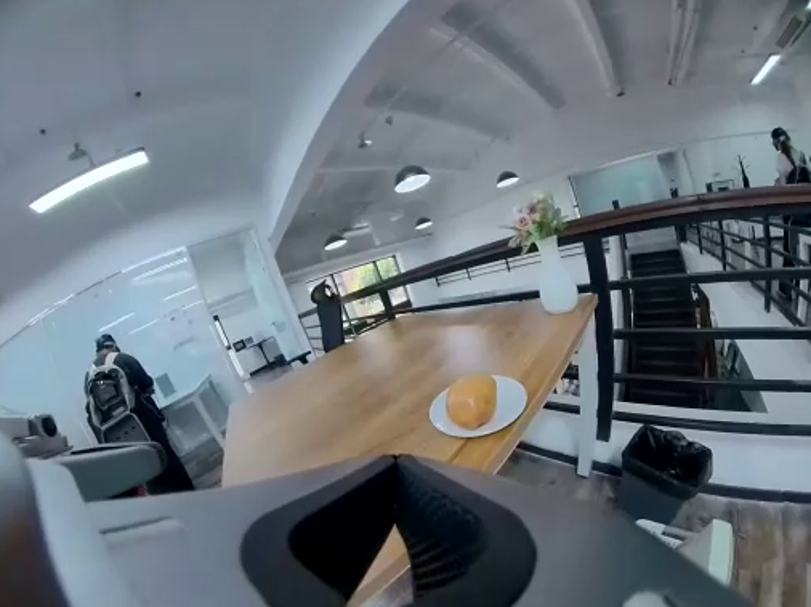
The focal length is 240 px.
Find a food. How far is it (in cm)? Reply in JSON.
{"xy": [475, 393], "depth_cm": 31.5}
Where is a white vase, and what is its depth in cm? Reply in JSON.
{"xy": [560, 293], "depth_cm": 57.2}
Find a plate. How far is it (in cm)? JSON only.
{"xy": [510, 391], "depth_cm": 36.1}
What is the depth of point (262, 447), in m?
0.484
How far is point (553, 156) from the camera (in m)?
3.753
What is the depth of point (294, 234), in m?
5.030
